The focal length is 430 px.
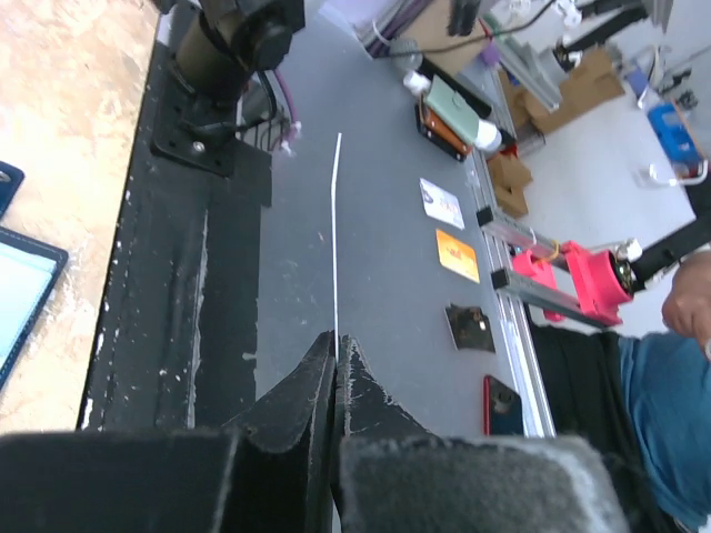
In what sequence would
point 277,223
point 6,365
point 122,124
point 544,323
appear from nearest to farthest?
point 6,365 < point 122,124 < point 277,223 < point 544,323

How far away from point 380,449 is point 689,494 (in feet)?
3.487

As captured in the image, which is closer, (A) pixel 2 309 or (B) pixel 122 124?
(A) pixel 2 309

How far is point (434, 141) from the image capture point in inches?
27.41

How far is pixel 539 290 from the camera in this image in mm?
710

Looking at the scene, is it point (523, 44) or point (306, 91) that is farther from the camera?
point (523, 44)

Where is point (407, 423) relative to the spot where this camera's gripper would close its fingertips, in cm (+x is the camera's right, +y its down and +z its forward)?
(1.6, 0.2, -7.4)

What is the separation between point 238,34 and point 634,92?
2.827m

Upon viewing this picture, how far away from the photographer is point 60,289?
0.271 m

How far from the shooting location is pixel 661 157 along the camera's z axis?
7.575ft

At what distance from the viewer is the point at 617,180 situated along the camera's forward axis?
2437 millimetres

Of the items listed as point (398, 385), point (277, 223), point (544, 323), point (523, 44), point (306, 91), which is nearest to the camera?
point (277, 223)

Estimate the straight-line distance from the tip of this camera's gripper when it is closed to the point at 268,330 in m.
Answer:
0.221

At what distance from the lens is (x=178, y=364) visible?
0.983 ft

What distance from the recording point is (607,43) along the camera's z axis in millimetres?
2364

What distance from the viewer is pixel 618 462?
834 mm

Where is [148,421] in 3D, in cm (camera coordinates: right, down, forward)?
(-13.6, 9.6, 27.3)

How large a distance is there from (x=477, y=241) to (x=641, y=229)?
2.113 meters

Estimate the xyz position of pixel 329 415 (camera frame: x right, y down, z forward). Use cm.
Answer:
(-0.6, 2.8, 8.2)

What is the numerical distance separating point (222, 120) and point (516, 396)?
1.548 feet

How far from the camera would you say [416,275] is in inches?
20.84

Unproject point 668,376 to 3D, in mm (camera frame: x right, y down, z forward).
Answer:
(629, 220, 881)

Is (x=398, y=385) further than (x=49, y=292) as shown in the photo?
Yes

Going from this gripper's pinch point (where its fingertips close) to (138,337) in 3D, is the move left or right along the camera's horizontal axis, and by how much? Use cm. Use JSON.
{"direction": "left", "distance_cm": 14.3}

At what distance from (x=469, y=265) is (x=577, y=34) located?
1.050m

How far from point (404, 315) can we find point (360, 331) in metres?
0.076

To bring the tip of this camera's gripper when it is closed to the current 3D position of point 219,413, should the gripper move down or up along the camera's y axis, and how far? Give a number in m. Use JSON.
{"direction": "down", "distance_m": 0.076}
